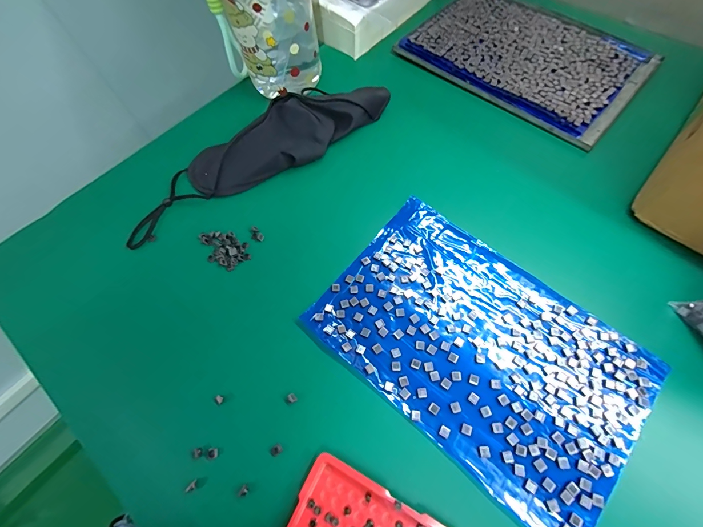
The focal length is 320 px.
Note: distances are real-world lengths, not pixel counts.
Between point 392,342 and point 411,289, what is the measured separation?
1.83 inches

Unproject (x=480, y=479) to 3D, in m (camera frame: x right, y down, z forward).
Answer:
(0.083, 0.138, 0.204)

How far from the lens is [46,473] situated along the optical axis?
3.590ft

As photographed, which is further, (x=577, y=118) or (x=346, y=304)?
(x=577, y=118)

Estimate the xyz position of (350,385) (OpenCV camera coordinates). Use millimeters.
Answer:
(-1, 89, 230)

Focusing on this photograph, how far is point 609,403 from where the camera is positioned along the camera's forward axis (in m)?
0.221

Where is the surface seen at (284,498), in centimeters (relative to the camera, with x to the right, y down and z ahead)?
(-4.2, 14.9, 20.2)

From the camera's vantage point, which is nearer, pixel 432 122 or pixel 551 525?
pixel 551 525

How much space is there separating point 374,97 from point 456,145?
0.495 feet

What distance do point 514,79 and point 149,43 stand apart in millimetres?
638

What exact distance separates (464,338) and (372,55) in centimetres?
36.0

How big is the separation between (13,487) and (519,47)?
5.650 ft

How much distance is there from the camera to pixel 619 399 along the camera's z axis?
0.221 m

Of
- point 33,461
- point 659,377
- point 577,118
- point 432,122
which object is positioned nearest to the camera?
point 659,377

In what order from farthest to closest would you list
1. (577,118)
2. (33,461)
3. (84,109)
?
1. (33,461)
2. (84,109)
3. (577,118)

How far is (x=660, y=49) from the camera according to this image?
0.370 m

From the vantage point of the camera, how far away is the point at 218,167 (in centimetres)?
30.6

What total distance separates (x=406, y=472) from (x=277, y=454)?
0.087m

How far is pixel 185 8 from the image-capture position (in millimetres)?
594

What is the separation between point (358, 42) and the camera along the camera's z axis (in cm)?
37.7

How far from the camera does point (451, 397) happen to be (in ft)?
0.739

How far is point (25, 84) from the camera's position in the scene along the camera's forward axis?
0.480m
